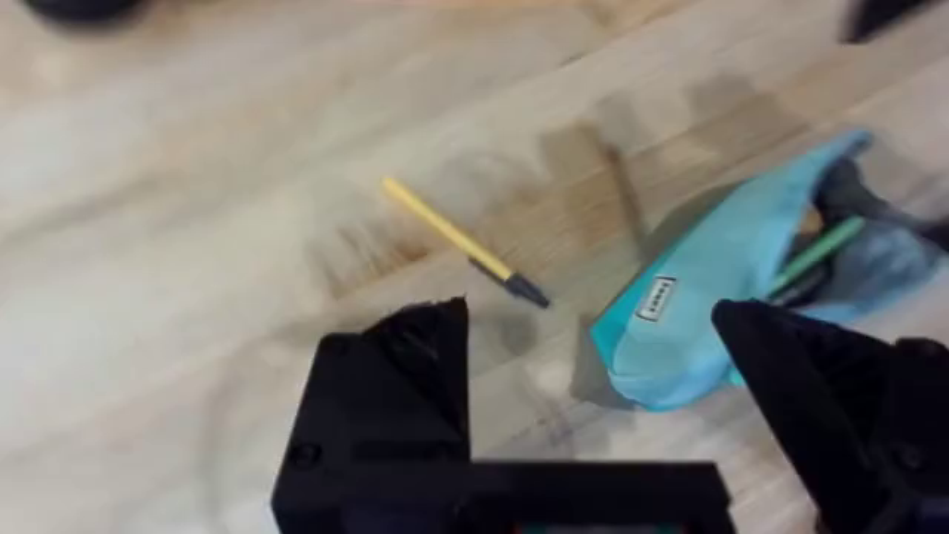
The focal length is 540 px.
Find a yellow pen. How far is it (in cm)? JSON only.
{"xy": [519, 287], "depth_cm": 37.7}
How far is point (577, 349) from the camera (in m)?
0.382
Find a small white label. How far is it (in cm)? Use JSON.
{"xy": [654, 303], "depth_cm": 35.0}
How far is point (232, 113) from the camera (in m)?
0.386
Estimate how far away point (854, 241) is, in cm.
37.8
